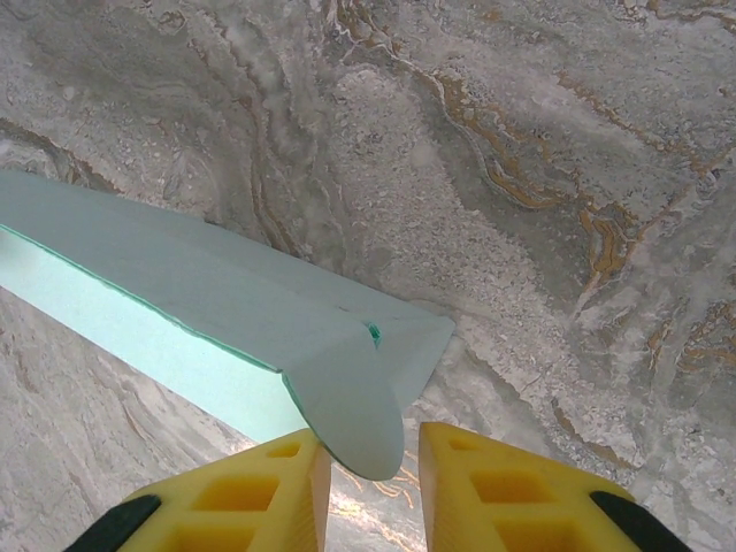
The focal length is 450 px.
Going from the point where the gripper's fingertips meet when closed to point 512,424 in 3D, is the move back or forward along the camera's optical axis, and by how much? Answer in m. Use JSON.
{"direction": "forward", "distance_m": 0.101}

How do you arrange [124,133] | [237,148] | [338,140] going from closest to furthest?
1. [338,140]
2. [237,148]
3. [124,133]

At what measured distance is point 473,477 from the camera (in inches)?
2.76

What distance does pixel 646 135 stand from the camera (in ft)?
0.617

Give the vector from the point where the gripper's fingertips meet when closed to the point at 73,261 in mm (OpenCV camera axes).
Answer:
(-75, -39, 17)

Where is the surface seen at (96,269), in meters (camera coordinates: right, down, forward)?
(-0.067, -0.002, 0.109)

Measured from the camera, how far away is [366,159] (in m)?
0.231

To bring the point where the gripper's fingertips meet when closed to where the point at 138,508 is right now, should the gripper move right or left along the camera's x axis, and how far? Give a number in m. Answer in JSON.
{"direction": "left", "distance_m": 0.033}

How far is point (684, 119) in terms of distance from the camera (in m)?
0.184

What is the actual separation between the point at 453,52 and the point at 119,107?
0.723 feet

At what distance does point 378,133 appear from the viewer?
230 mm

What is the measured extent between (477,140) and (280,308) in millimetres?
146

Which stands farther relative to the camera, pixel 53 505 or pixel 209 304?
pixel 53 505

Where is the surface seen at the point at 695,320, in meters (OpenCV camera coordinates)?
(0.129, 0.017, 0.176)

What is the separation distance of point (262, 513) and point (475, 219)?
0.172 m

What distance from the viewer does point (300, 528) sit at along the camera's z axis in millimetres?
63

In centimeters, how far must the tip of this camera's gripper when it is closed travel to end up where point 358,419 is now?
0.7

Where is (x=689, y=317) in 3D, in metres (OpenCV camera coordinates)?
(0.127, 0.016, 0.176)

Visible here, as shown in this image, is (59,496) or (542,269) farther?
(59,496)

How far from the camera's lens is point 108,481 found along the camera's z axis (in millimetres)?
266

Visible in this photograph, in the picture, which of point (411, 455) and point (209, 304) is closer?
point (209, 304)

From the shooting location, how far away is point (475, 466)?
7.2 cm

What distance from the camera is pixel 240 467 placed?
7.3cm

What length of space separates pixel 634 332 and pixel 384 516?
0.451ft

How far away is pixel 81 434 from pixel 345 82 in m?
0.265

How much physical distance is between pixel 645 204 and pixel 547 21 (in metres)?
0.096

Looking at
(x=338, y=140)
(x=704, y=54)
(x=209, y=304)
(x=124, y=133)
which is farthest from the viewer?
(x=124, y=133)
